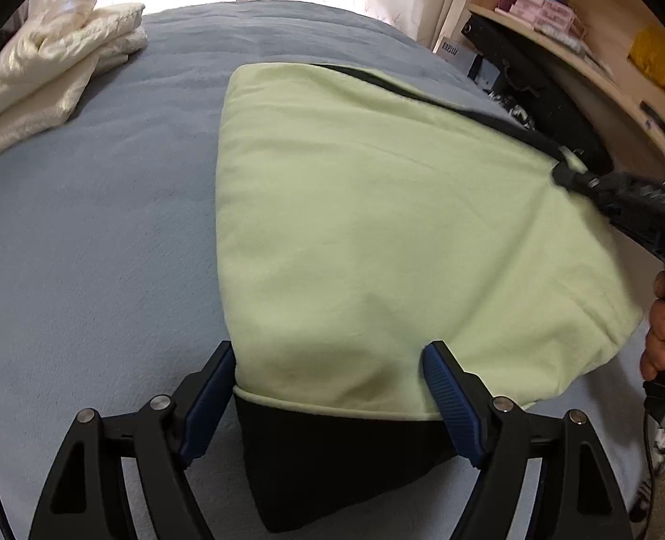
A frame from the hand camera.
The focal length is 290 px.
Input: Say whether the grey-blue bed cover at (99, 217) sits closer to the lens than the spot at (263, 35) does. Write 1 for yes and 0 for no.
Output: 1
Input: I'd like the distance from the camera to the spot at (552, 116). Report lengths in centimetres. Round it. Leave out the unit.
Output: 59
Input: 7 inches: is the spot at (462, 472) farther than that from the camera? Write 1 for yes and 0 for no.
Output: 0
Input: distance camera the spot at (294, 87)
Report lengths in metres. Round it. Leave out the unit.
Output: 0.20
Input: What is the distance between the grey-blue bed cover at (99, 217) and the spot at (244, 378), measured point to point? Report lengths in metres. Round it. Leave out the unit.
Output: 0.15
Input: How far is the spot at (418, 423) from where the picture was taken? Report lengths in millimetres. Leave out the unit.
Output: 104
